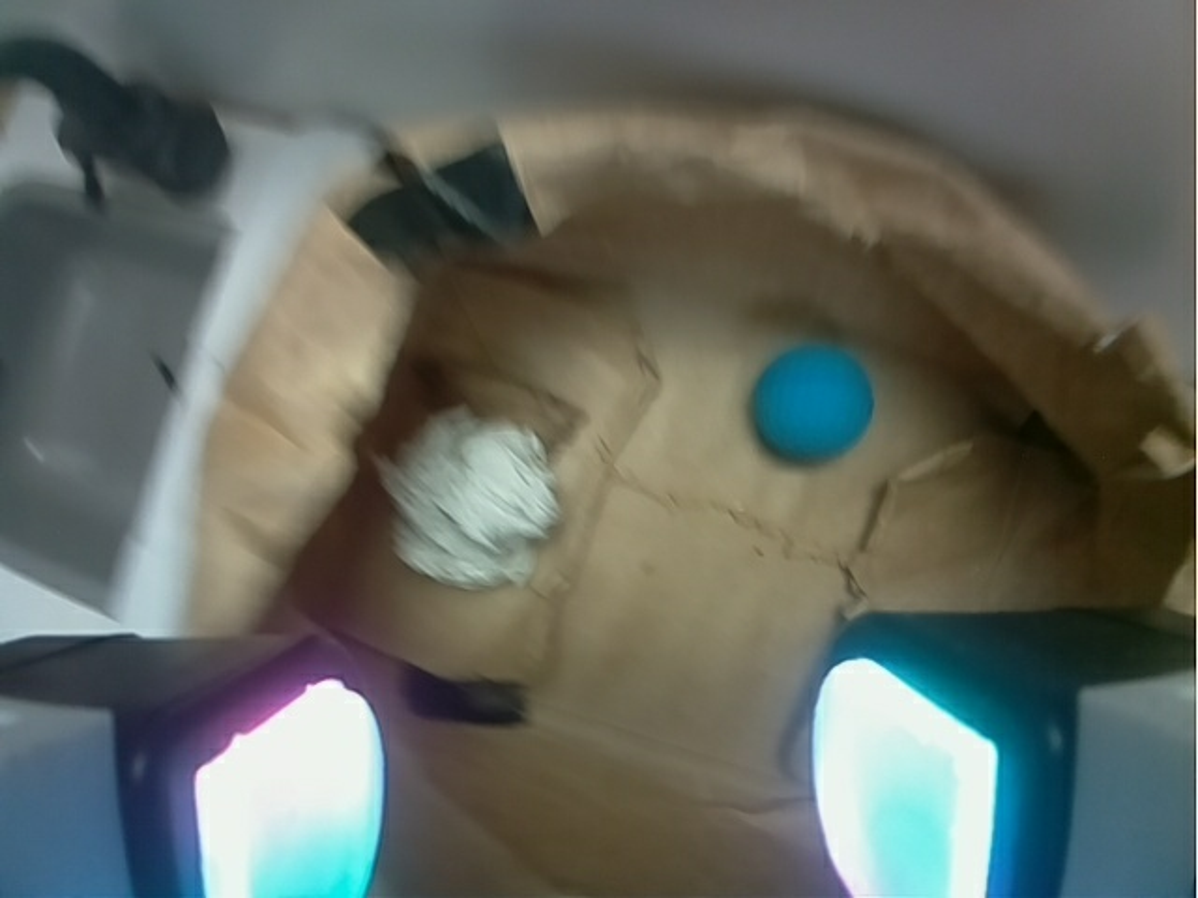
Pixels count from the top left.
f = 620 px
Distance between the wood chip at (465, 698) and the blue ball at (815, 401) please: Around 17.0 cm.
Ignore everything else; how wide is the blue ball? Around 4.2 cm.
